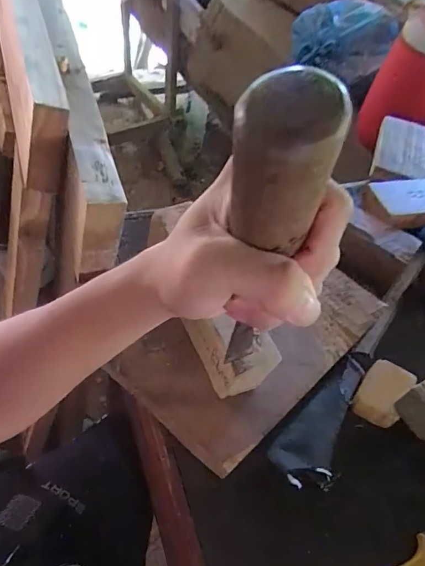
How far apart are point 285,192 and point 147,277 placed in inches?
3.66

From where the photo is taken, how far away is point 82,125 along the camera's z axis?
469 mm

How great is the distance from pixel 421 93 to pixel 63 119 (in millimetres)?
780

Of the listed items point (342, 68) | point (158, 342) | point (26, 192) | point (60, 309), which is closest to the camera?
point (60, 309)

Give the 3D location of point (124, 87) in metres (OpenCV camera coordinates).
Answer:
(-0.414, -0.841, 2.103)

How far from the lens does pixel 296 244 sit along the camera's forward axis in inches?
7.11

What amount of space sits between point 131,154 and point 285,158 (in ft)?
5.978

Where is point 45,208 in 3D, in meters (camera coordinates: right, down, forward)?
(-0.191, -0.080, 0.489)

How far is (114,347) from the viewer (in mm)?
271

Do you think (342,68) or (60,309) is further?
(342,68)

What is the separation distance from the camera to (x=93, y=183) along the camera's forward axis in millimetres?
408

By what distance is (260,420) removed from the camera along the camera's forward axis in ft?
1.223

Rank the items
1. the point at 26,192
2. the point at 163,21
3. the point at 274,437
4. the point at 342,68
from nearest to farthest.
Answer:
the point at 274,437, the point at 26,192, the point at 342,68, the point at 163,21

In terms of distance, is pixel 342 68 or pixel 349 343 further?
pixel 342 68

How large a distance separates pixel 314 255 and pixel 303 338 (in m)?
0.251

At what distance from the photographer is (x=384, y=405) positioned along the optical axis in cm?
40.5

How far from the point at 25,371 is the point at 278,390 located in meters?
0.230

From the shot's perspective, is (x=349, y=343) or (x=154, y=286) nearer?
(x=154, y=286)

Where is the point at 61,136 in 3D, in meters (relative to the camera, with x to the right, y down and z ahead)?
(-0.152, -0.138, 0.444)

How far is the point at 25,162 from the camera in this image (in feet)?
1.526

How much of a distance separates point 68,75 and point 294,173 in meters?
0.446

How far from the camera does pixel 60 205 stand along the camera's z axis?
19.20 inches

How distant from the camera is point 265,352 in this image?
1.147 feet
